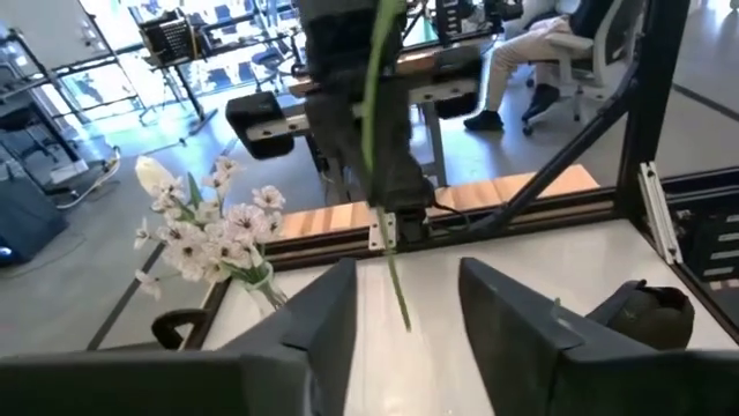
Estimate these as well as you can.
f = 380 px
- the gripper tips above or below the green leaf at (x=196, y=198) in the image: Below.
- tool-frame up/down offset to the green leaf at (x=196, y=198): 6.0 cm down.
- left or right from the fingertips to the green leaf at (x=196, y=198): Left.
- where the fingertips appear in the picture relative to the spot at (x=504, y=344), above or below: Above.
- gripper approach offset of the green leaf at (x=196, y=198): 26.0 cm.
